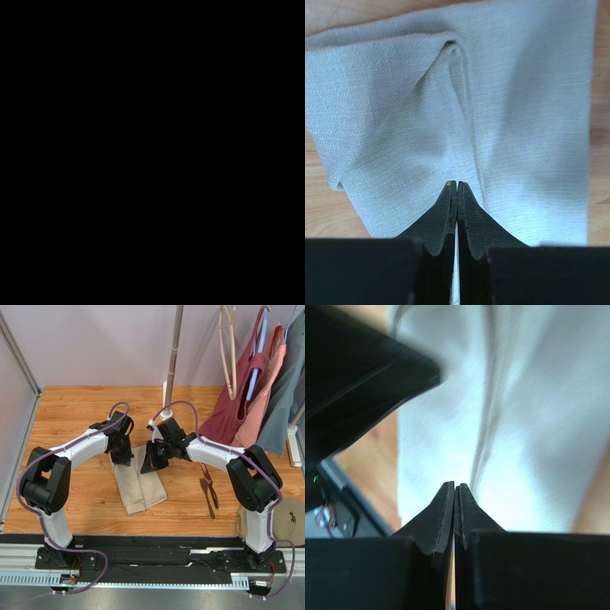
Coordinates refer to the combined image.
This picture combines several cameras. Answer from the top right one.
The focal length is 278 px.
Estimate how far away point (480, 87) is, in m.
0.17
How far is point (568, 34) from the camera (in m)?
0.16
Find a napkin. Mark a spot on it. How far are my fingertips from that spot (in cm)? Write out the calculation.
Where the fingertips would meet: at (457, 189), depth ≈ 14.9 cm
Napkin: at (528, 113), depth ≈ 18.0 cm
Forward = object depth − fingertip depth = 18.0 − 14.9 = 3.1 cm
Right of the fingertips ≈ 4.6 cm
Down from the fingertips ≈ -4.6 cm
Total distance = √(forward² + right² + down²) = √(3.1² + 4.6² + (-4.6)²) = 7.2 cm
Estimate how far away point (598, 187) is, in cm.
23.4
